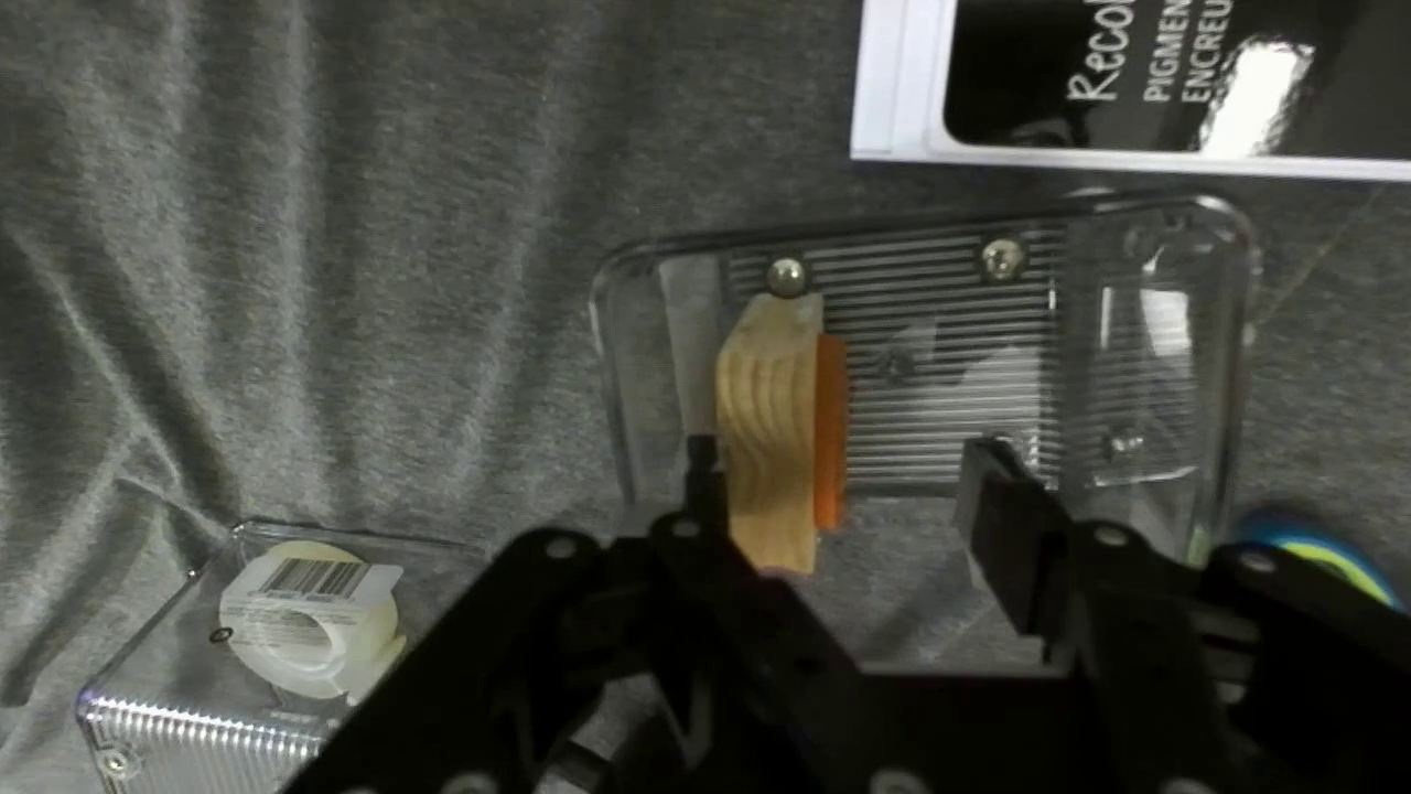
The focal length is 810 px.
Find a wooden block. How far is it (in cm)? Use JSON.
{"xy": [766, 365], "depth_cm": 16.2}
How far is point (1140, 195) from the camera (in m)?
0.186
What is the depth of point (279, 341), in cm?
24.6
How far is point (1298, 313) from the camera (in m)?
0.192
